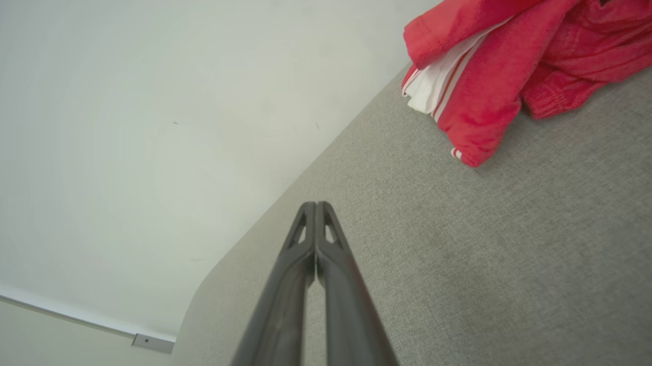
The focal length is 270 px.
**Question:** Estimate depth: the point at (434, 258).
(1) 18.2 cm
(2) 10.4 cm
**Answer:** (1) 18.2 cm

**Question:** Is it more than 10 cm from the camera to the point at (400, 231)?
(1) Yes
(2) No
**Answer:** (1) Yes

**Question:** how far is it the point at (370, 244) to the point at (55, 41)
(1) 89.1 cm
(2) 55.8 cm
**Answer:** (2) 55.8 cm

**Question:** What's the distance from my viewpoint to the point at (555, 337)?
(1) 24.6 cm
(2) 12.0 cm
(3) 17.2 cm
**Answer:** (2) 12.0 cm

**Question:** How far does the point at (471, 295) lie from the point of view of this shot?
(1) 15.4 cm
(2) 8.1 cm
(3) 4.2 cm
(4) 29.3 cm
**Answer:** (1) 15.4 cm

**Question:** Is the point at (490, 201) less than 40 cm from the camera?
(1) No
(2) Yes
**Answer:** (2) Yes

